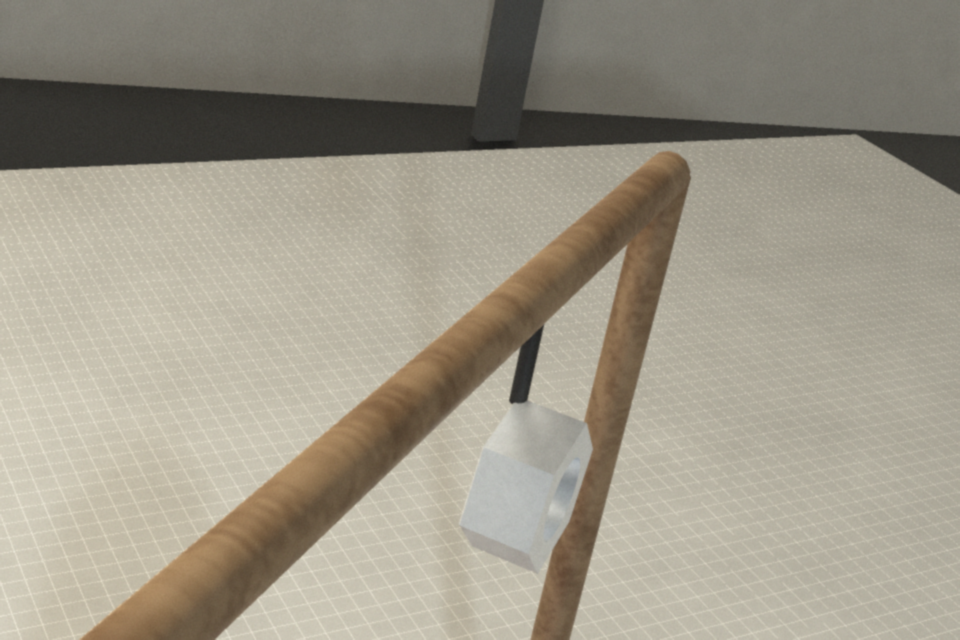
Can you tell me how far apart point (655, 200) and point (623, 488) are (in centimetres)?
33.4

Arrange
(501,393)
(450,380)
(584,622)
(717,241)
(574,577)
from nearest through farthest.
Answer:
1. (450,380)
2. (574,577)
3. (584,622)
4. (501,393)
5. (717,241)

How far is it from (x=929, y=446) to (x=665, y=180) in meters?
0.437

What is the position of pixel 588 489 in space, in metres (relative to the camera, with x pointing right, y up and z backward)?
(0.026, -0.040, -0.336)

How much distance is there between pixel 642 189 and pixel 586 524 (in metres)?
0.097

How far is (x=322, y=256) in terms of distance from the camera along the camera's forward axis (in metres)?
0.744

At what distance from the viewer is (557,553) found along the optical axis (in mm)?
348

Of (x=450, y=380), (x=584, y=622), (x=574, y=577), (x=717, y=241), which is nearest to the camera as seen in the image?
(x=450, y=380)

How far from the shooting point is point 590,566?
0.550 m

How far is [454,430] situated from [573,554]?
27.5 centimetres

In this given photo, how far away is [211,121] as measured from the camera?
2861 millimetres

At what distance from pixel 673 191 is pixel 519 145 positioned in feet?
9.098

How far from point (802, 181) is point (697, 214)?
123 millimetres

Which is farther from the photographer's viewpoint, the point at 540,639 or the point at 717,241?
the point at 717,241

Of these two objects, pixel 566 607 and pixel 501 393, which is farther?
pixel 501 393

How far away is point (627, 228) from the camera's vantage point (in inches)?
10.54

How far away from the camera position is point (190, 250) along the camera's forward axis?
28.50 inches

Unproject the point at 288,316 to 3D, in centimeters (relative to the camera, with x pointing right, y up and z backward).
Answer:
(-9.2, 0.2, -68.1)

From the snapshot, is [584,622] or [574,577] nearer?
[574,577]

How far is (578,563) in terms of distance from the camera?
1.138 ft

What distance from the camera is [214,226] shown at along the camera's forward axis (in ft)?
2.470

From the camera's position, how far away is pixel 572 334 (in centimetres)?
71.6

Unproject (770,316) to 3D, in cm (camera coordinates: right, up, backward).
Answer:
(15.8, 0.2, -77.4)
